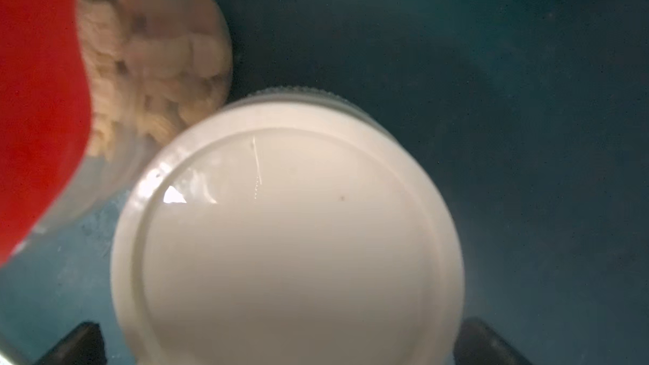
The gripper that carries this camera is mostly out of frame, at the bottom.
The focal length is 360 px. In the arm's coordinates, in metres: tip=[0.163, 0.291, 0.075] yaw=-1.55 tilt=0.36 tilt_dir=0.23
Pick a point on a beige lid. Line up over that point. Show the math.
Beige lid: pixel (288, 270)
Spot straight below the gripper: (278, 343)
Error right in the image: about 0.004 m
Error up in the image: about 0.025 m
Image right, in the arm's axes = (cos(yaw), sin(yaw)) = (cos(-1.55), sin(-1.55)) = (0.021, -1.000)
Image up, in the arm's axes = (-sin(yaw), cos(yaw)) = (1.000, 0.021)
Move = error right * image right + error up * image up = 0.004 * (0.021, -1.000) + 0.025 * (1.000, 0.021) = (0.025, -0.003) m
Target = tip + move = (0.163, 0.291) + (0.025, -0.003) = (0.188, 0.288) m
Distance to move = sqrt(0.025^2 + (-0.003)^2) = 0.025 m
Lined up before moving (within 0.02 m)? 0.025 >= 0.02, so no
